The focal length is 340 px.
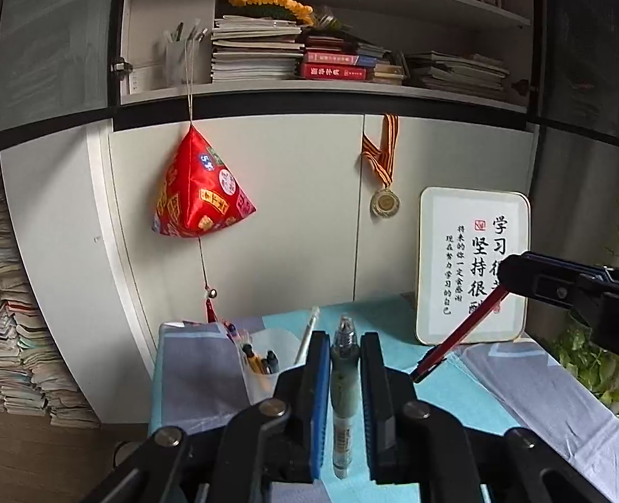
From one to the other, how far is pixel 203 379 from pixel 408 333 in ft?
1.032

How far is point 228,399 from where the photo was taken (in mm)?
397

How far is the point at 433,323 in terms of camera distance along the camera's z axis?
478 mm

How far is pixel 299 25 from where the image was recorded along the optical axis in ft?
2.129

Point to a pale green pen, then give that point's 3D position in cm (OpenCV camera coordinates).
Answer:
(342,394), at (1.1, 5.1, 11.4)

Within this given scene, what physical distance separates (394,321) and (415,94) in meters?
0.489

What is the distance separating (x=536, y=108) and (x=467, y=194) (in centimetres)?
55.5

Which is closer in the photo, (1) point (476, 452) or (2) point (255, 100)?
(1) point (476, 452)

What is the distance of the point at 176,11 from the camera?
1.808ft

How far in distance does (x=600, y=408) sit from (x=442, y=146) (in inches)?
24.87

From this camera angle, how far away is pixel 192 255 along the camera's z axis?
702mm

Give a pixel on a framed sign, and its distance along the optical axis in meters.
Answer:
[473,265], 0.473 meters

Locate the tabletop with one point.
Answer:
[470, 394]

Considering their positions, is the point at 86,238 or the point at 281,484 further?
the point at 86,238

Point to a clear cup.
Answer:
(264, 366)

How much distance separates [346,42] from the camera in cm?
76.6

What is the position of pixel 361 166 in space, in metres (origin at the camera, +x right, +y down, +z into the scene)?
(0.107, -0.180, 0.704)

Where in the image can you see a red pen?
(459, 332)

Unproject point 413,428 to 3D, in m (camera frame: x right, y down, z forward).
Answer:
(0.023, 0.041, 0.069)

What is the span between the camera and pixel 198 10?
22.17 inches

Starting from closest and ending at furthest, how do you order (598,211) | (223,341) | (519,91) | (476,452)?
(476,452) → (223,341) → (598,211) → (519,91)

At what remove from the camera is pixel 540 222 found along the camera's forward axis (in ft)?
2.834
